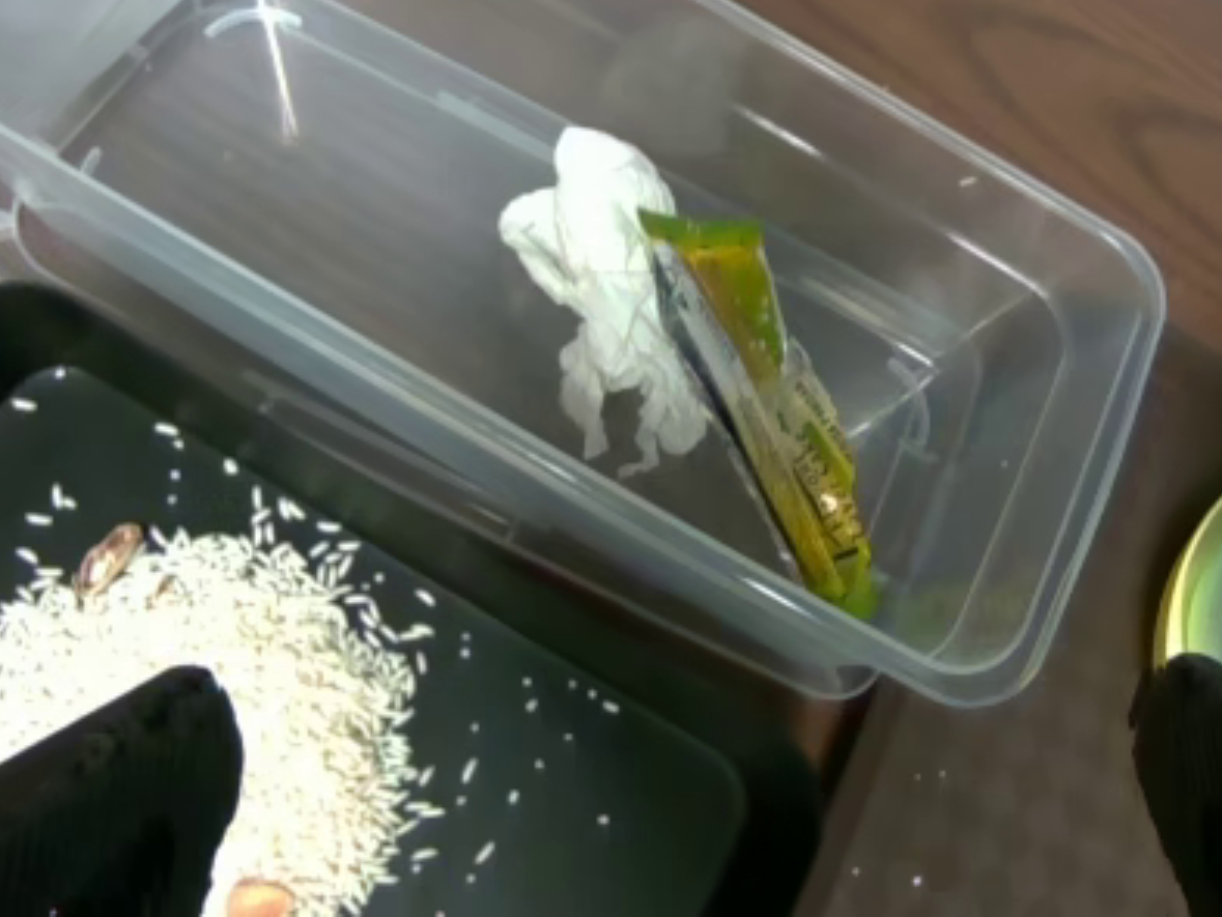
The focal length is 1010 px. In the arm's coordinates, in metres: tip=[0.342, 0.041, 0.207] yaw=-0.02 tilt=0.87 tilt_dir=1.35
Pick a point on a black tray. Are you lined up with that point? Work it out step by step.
Black tray: pixel (676, 766)
Spot straight below the gripper: (500, 753)
Gap right in the picture ≈ 0.051 m
Gap up in the picture ≈ -0.003 m
Picture right, in the arm's axes = (cos(yaw), sin(yaw)) = (cos(-0.02), sin(-0.02)) = (1.000, -0.020)
Picture up, in the arm's axes = (-sin(yaw), cos(yaw)) = (0.020, 1.000)
Move = gap right × picture right + gap up × picture up = 0.051 × (1.000, -0.020) + (-0.003) × (0.020, 1.000) = (0.051, -0.004) m
Goal = tip + move = (0.342, 0.041) + (0.051, -0.004) = (0.393, 0.037) m
Distance to move = √(0.051² + (-0.004)²) = 0.051 m
Lined up (within 0.02 m)? 0.051 ≥ 0.02, so no
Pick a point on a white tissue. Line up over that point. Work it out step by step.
White tissue: pixel (570, 231)
Spot straight below the gripper: (500, 753)
Gap right in the picture ≈ 0.008 m
Gap up in the picture ≈ 0.150 m
Picture right, in the arm's axes = (cos(yaw), sin(yaw)) = (cos(-0.02), sin(-0.02)) = (1.000, -0.020)
Picture up, in the arm's axes = (-sin(yaw), cos(yaw)) = (0.020, 1.000)
Move = gap right × picture right + gap up × picture up = 0.008 × (1.000, -0.020) + 0.150 × (0.020, 1.000) = (0.011, 0.150) m
Goal = tip + move = (0.342, 0.041) + (0.011, 0.150) = (0.353, 0.191) m
Distance to move = √(0.011² + 0.150²) = 0.150 m
Lined up before the move (within 0.02 m)? 0.150 ≥ 0.02, so no
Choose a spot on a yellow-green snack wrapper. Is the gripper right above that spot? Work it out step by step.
Yellow-green snack wrapper: pixel (710, 265)
Spot straight below the gripper: (500, 753)
Gap right in the picture ≈ 0.050 m
Gap up in the picture ≈ 0.140 m
Picture right, in the arm's axes = (cos(yaw), sin(yaw)) = (cos(-0.02), sin(-0.02)) = (1.000, -0.020)
Picture up, in the arm's axes = (-sin(yaw), cos(yaw)) = (0.020, 1.000)
Move = gap right × picture right + gap up × picture up = 0.050 × (1.000, -0.020) + 0.140 × (0.020, 1.000) = (0.053, 0.139) m
Goal = tip + move = (0.342, 0.041) + (0.053, 0.139) = (0.395, 0.180) m
Distance to move = √(0.053² + 0.139²) = 0.149 m
Lined up (within 0.02 m)? 0.149 ≥ 0.02, so no
